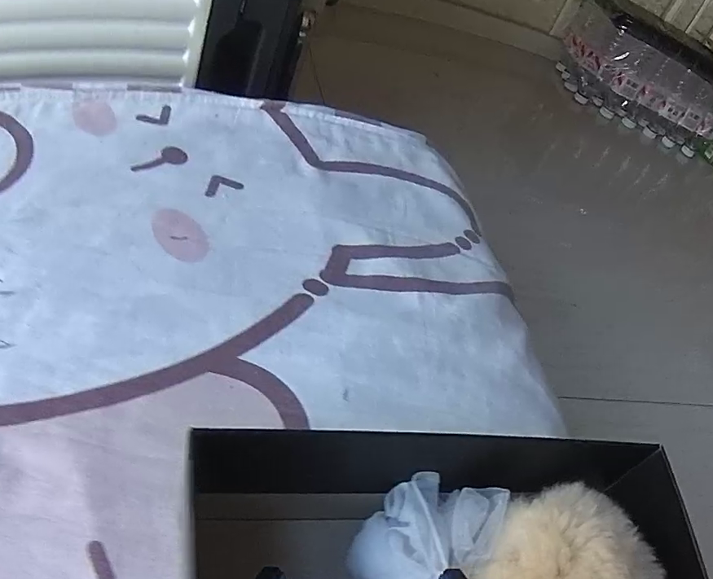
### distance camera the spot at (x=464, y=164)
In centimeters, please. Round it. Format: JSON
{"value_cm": 87}

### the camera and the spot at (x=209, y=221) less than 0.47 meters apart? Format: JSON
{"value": true}

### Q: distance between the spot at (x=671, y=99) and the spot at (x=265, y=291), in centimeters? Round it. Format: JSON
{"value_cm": 123}

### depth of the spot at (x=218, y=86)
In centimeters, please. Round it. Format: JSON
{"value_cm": 46}

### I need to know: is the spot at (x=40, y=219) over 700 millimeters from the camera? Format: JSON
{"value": false}

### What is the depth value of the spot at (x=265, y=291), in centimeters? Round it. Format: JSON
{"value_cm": 33}

